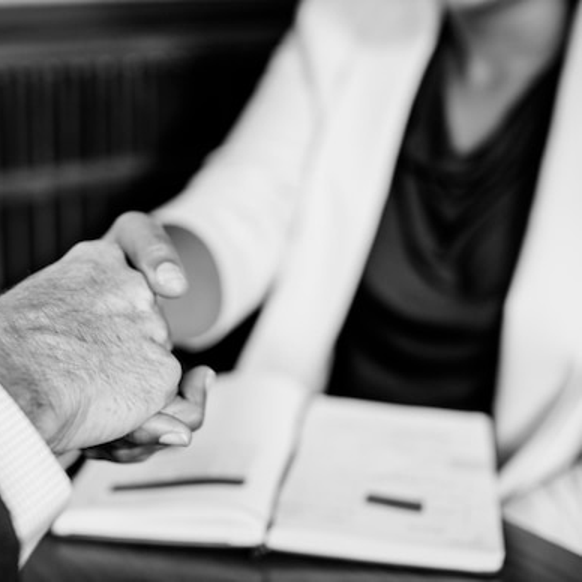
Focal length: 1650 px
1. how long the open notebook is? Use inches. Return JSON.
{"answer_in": 11}
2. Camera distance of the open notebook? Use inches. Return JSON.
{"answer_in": 44}
